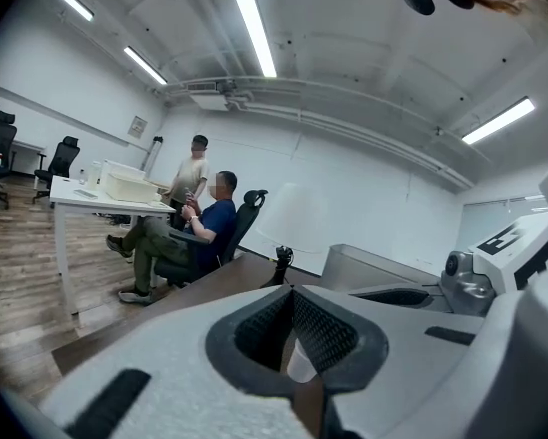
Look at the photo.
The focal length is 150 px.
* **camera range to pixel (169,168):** 11.3 ft.
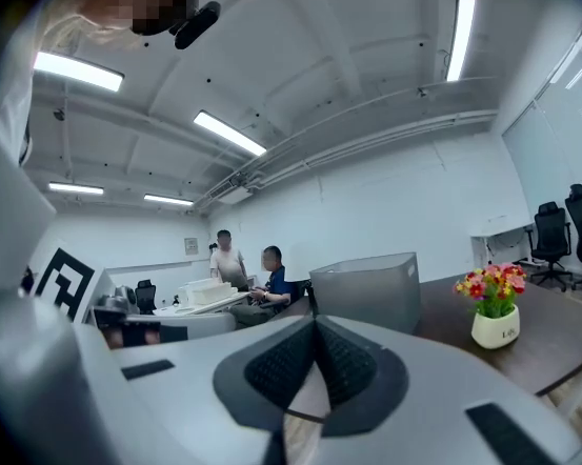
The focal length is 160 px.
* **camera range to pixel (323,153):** 8.5 ft.
